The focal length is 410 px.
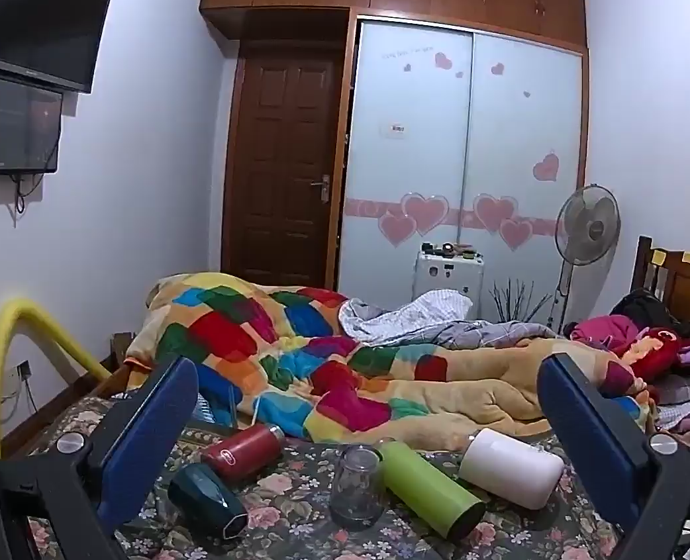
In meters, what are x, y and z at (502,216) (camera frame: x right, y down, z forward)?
(0.959, -0.374, 2.327)

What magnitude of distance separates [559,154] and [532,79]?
0.506 m

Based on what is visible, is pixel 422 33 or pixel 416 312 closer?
pixel 416 312

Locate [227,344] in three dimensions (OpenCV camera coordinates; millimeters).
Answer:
(-285, 159, 955)

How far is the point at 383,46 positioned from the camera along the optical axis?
2.155 metres

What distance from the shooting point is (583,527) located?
0.409 m

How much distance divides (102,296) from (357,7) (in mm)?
2141

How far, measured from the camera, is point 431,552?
40.7cm

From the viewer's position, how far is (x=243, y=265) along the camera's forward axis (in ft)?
10.301

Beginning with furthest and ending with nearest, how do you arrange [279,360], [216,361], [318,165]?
[318,165] → [279,360] → [216,361]

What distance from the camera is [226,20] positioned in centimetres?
231.6

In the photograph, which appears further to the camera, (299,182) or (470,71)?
(299,182)

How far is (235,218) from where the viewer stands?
3.061m

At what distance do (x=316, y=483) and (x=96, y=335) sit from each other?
1.565 metres

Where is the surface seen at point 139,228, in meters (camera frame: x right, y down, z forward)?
(-1.110, -0.253, 1.985)

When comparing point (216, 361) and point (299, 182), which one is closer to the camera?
point (216, 361)

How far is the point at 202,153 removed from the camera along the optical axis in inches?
107.40

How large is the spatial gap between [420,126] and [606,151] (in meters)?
1.143

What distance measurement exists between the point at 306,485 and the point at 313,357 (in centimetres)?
58.1

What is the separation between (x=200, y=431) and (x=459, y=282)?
1644 mm

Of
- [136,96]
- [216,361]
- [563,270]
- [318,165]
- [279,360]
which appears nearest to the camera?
[216,361]

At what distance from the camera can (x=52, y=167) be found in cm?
112.5

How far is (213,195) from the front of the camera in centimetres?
302.0
